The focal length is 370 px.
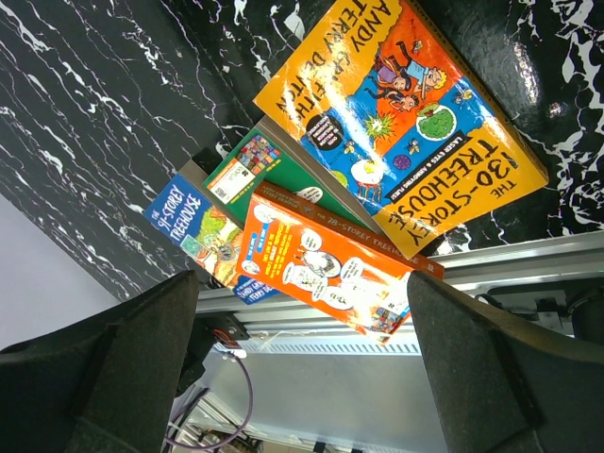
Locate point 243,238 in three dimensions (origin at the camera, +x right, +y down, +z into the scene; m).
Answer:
(-0.068, 0.008, 0.404)

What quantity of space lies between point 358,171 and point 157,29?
0.731ft

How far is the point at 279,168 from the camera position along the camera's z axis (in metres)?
0.347

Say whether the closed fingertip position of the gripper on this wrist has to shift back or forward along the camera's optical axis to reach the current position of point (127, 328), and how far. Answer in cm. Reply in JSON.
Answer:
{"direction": "back", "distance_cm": 5.8}

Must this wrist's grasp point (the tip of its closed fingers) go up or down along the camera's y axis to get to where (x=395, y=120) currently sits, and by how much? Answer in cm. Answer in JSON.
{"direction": "up", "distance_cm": 10.3}

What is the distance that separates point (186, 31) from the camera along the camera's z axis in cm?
32.2

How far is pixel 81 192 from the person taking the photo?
22.08 inches

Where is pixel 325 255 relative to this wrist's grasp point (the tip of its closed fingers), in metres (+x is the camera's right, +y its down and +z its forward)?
(0.021, 0.006, 0.224)

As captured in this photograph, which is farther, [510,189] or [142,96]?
[142,96]

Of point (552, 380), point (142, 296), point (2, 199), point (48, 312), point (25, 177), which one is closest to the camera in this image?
point (552, 380)

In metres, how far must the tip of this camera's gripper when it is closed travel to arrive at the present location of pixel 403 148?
0.185

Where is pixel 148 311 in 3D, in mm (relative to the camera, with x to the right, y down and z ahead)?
(-44, 23, 103)

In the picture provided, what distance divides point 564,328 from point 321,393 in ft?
1.549

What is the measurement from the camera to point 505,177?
10.95 inches

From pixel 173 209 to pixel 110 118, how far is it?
126mm

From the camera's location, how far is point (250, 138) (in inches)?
13.05

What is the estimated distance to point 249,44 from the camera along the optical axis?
308 millimetres

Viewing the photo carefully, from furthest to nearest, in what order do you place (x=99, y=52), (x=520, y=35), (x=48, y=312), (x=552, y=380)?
(x=48, y=312)
(x=99, y=52)
(x=520, y=35)
(x=552, y=380)

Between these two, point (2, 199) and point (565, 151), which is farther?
point (2, 199)

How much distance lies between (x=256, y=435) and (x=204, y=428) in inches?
13.23

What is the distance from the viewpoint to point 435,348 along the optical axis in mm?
118

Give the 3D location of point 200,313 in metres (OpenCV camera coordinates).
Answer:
(-0.193, 0.153, 0.678)

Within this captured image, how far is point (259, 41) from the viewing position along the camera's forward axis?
0.304m

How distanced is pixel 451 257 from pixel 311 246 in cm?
14.4

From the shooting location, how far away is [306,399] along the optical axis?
76.3 centimetres

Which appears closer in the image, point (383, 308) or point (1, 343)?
point (383, 308)

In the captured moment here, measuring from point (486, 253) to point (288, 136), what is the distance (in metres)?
0.221
